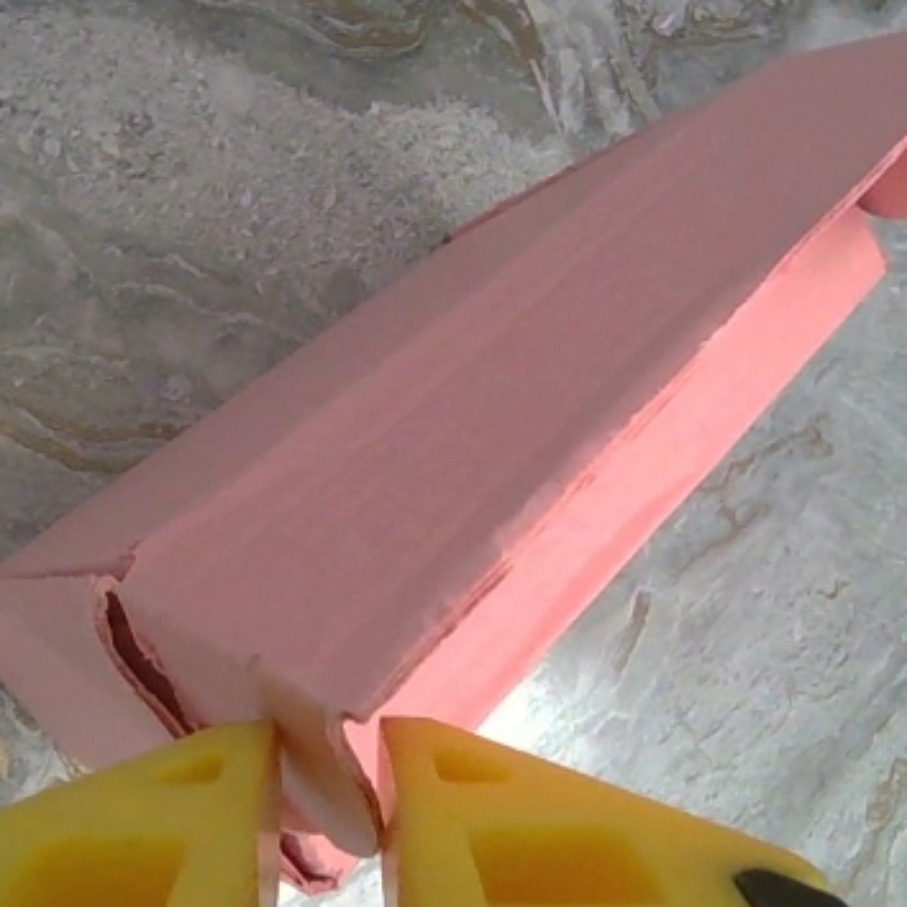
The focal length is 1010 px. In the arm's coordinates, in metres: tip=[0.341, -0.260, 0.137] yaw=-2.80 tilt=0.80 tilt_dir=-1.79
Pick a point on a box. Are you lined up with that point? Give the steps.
Box: at (506, 424)
Where the gripper would land, going straight down: (303, 769)
Gap right in the image ~ 0.025 m
Gap up in the image ~ 0.036 m
Image right, in the arm's axes = (cos(yaw), sin(yaw)) = (cos(-2.80), sin(-2.80)) = (-0.942, -0.335)
Image up, in the arm's axes = (-sin(yaw), cos(yaw)) = (0.335, -0.942)
Move = gap right * image right + gap up * image up = 0.025 * (-0.942, -0.335) + 0.036 * (0.335, -0.942) = (-0.011, -0.042) m
New position = tip + move = (0.341, -0.260) + (-0.011, -0.042) = (0.330, -0.302) m
Length of the move = sqrt((-0.011)**2 + (-0.042)**2) = 0.043 m
Lined up (within 0.02 m)? 0.043 >= 0.02, so no
